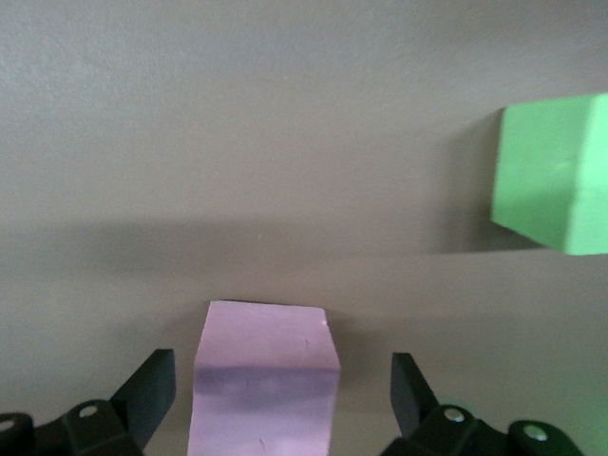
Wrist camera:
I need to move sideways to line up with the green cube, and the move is 10.9 cm right.
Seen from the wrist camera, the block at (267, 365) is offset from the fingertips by 0.6 cm left.
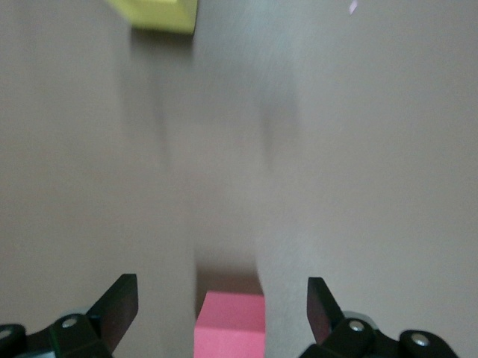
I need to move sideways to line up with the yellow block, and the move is 5.2 cm left.
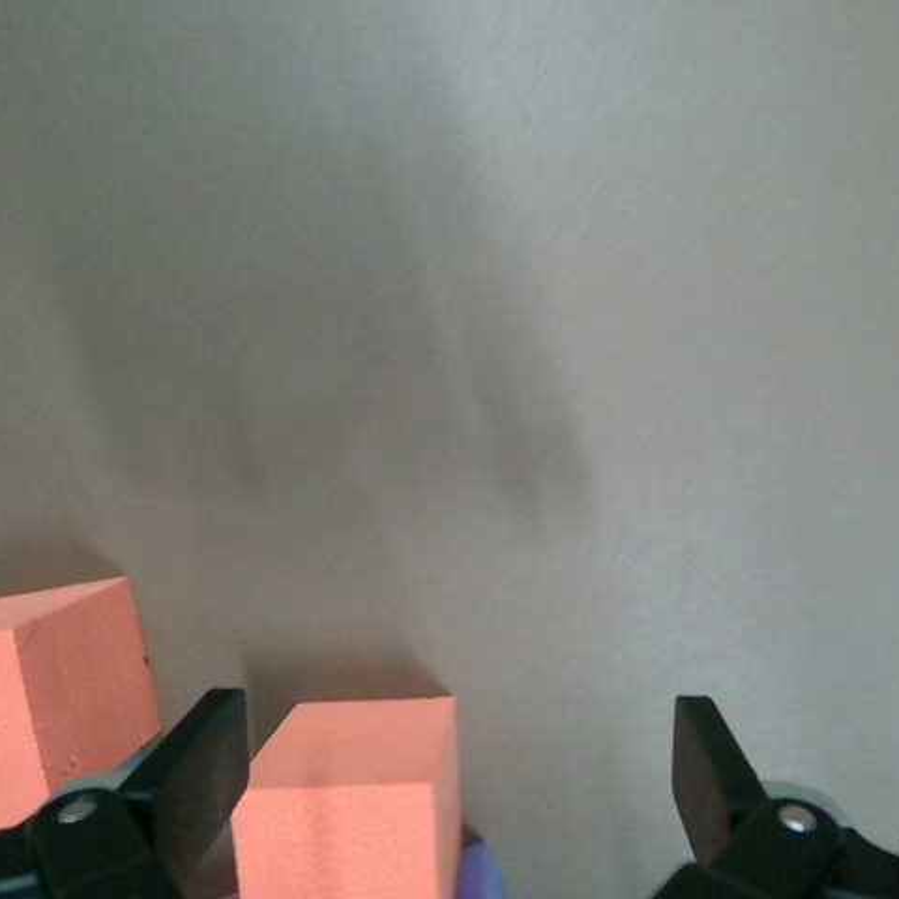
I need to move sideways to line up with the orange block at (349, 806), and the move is 3.1 cm left.
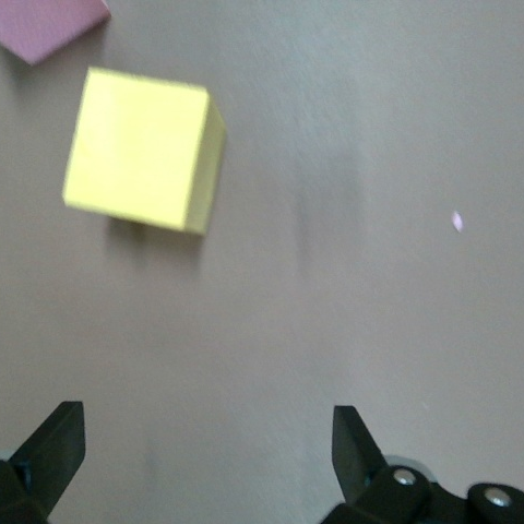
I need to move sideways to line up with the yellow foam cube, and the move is 3.0 cm left.
